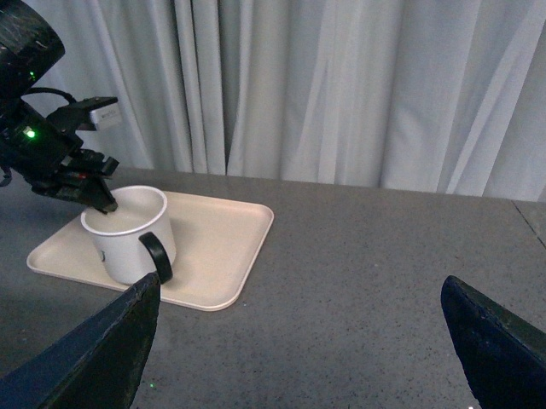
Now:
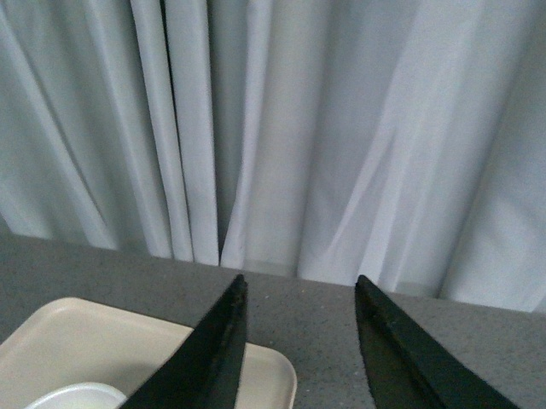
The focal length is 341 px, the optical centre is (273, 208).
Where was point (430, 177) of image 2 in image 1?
[358, 96]
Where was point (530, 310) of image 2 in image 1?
[433, 190]
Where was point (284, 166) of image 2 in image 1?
[267, 94]
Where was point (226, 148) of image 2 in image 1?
[230, 84]
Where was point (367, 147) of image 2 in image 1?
[312, 72]
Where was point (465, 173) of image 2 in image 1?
[380, 93]
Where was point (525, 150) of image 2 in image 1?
[407, 71]
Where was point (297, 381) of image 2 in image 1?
[275, 223]
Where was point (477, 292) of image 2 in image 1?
[398, 179]
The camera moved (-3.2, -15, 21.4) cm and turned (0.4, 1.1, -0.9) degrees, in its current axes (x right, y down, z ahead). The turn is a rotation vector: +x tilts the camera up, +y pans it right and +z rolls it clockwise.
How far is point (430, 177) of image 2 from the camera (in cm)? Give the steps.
Same point in image 1: (358, 96)
Lens distortion: small
With the camera's turn undone = (358, 96) rotated by (-0.4, -1.1, 0.9) degrees = (353, 100)
Parallax in x = 353 − 430 = -77 px
Pixels from centre = 353 − 273 = 80 px
Depth = (focal length × move right − pixels from centre × move ahead) / parallax = (341 × (-3.2) − 80 × 21.4) / (-77) = (-1091.2 − 1712) / (-77) = -2803.2 / (-77) = 36.4 cm
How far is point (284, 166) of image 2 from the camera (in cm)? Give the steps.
Same point in image 1: (267, 94)
Lens distortion: small
With the camera's turn undone = (267, 94) rotated by (-0.4, -1.1, 0.9) degrees = (262, 96)
Parallax in y = 96 − 166 = -70 px
Pixels from centre = 96 − 208 = -112 px
Depth = (focal length × move down − pixels from centre × move ahead) / parallax = (341 × (-15) − (-112) × 21.4) / (-70) = (-5115 − (-2396.8)) / (-70) = -2718.2 / (-70) = 38.8 cm
